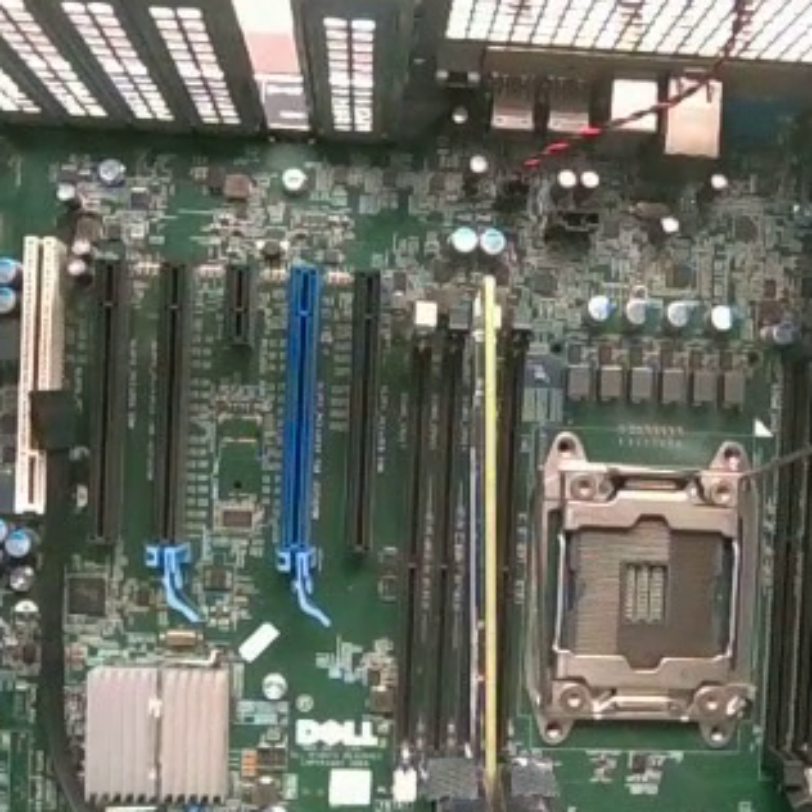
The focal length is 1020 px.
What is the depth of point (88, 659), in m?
0.329
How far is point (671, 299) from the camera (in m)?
0.337
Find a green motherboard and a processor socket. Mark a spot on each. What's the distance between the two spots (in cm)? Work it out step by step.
Green motherboard: pixel (700, 307), depth: about 33.8 cm
Processor socket: pixel (643, 566), depth: about 33.7 cm
Offset across the image: about 8.9 cm
Depth offset = 33.8 - 33.7 = 0.1 cm
Total distance = sqrt(offset across the image^2 + depth offset^2) = sqrt(8.9^2 + 0.1^2) = 8.9 cm
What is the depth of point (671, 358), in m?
0.337
